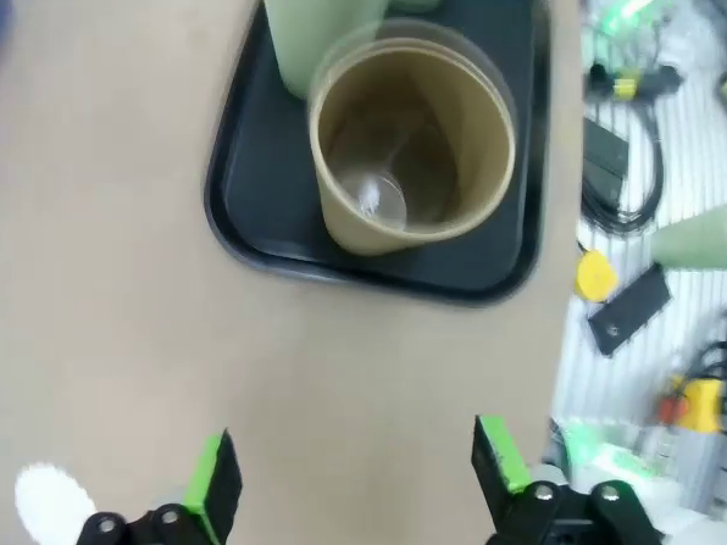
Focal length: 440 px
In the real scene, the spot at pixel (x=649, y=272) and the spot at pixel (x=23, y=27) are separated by 31.6 inches, point to point.
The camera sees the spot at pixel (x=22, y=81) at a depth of 11.5 inches.
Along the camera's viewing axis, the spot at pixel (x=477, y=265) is 13.4 inches out.
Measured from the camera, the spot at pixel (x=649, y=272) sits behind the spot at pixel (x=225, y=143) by 8.3 inches.
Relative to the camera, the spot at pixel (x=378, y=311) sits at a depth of 13.0 inches.
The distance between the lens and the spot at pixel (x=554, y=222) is 13.9 inches.
